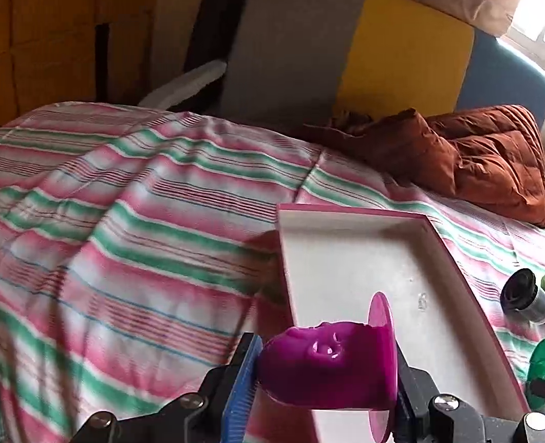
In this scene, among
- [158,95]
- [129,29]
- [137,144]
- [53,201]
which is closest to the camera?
[53,201]

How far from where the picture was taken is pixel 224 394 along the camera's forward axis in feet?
0.24

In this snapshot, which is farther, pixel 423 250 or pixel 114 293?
pixel 423 250

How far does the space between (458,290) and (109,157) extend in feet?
1.60

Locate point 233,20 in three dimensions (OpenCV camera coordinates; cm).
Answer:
(-15.9, -70.2, 93.6)

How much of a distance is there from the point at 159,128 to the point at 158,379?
403 millimetres

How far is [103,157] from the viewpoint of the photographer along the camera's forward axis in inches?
16.26

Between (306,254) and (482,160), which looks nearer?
(306,254)

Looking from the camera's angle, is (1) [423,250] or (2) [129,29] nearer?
(1) [423,250]

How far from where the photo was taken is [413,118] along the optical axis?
43.0cm

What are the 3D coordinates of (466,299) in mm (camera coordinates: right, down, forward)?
(197, 77, 272)

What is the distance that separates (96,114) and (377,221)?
57.1 centimetres

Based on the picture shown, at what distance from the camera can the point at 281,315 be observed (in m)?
0.26

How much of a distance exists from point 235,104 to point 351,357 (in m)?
1.06

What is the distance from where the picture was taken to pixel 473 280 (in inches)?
12.90

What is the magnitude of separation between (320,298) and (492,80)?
1005 millimetres

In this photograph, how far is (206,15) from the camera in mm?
953

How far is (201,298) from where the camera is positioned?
26.9cm

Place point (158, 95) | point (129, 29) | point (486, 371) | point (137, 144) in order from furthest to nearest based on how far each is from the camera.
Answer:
point (129, 29), point (158, 95), point (137, 144), point (486, 371)

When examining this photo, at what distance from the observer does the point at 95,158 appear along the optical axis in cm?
40.6

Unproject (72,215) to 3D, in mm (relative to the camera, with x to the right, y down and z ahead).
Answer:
(-247, -15, 331)

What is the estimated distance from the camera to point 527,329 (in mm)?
279

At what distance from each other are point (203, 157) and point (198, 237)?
16.0 cm
